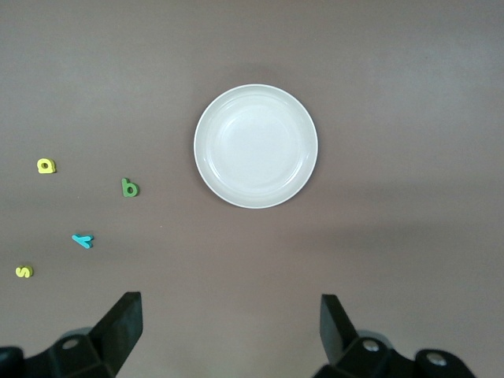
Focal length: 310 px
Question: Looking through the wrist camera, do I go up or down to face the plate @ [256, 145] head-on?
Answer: Go up.

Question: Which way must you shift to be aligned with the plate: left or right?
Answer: Hmm, right.

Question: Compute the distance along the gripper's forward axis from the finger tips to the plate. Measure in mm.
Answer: Roughly 355 mm.

